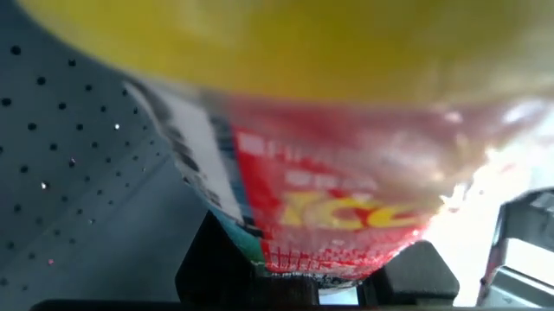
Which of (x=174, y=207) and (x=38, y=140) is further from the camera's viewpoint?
(x=174, y=207)

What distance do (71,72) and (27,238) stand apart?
0.144 m

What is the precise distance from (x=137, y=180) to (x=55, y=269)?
0.112 metres

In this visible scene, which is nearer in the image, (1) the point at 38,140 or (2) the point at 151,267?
(1) the point at 38,140

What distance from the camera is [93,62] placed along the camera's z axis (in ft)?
0.742

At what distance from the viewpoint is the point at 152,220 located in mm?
307

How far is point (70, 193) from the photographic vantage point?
0.256 m

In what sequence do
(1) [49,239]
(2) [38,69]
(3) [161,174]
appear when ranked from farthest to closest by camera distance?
(3) [161,174]
(1) [49,239]
(2) [38,69]

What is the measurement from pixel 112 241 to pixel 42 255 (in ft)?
0.184

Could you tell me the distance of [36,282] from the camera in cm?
24.8

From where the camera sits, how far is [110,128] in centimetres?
26.7

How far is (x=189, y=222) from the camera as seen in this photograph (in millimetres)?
309

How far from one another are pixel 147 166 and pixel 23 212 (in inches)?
4.80

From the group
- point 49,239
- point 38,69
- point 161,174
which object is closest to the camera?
point 38,69

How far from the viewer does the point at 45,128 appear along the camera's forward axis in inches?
8.47

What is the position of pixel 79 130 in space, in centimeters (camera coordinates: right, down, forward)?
(-16.9, -2.5, 24.0)

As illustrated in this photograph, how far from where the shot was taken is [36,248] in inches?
9.62

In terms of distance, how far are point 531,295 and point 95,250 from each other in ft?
1.905

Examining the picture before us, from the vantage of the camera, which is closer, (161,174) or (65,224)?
(65,224)

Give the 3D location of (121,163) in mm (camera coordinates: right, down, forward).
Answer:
(-163, 4, 296)

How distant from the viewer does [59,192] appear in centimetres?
24.6

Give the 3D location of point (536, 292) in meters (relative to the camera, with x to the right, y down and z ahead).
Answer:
(0.378, 0.194, 0.409)

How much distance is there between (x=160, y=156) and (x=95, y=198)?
0.280 ft
